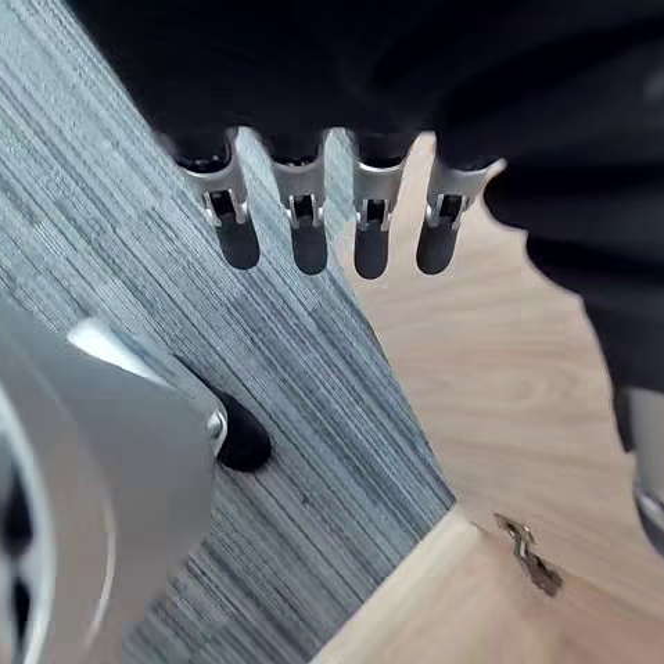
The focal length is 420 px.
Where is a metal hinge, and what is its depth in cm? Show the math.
Pixel: (545, 578)
Opposite edges: (503, 516), (556, 594)
Apparent size = √((556 − 503)² + (594 − 516)²) = 94 px
Physical size ≈ 10.5 cm
Distance = focal length × physical size ÷ apparent size = 420 × 10.5 ÷ 94 = 46.9 cm
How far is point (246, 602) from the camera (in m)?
0.532
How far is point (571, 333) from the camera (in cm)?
27.3
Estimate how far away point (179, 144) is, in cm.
9.3
